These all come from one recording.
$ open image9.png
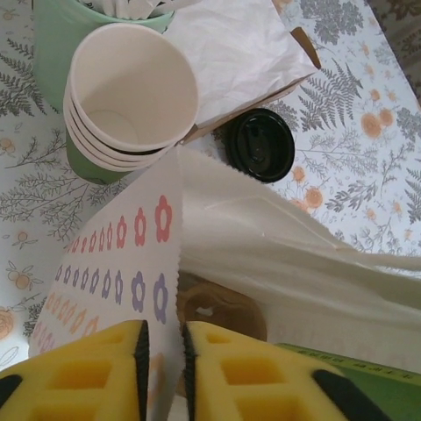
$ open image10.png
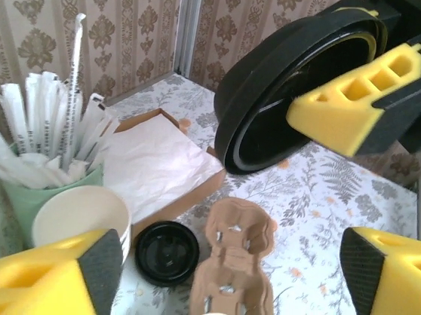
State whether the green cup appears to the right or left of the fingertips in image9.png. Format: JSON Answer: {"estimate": "left"}
